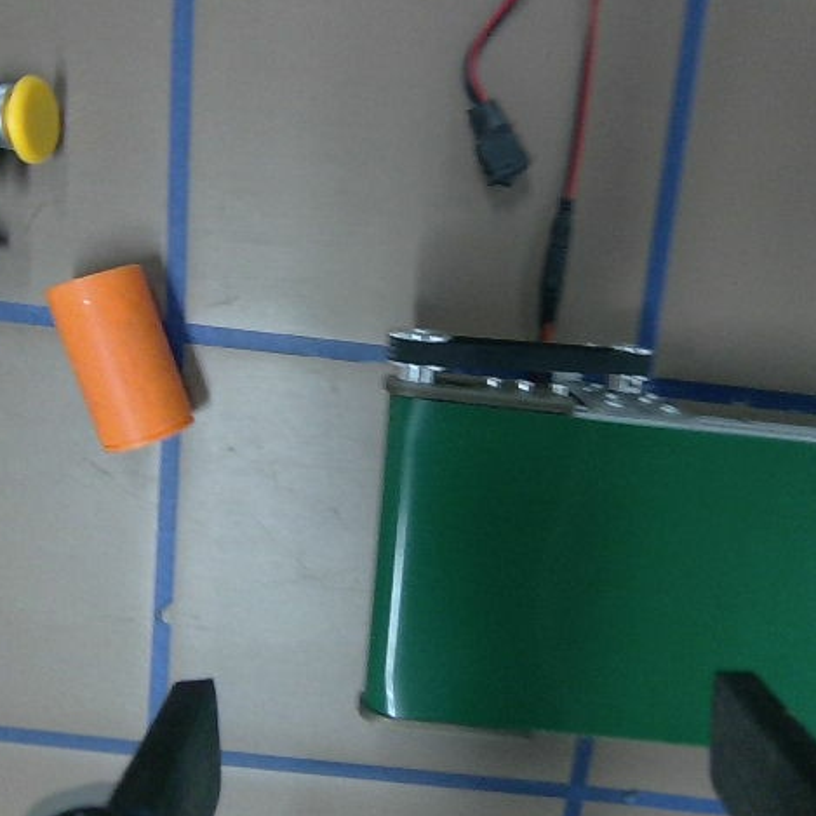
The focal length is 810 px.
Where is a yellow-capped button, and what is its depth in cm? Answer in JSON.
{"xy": [32, 113], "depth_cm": 36.5}
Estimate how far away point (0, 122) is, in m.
0.362
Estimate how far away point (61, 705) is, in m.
0.452
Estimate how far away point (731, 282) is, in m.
0.406
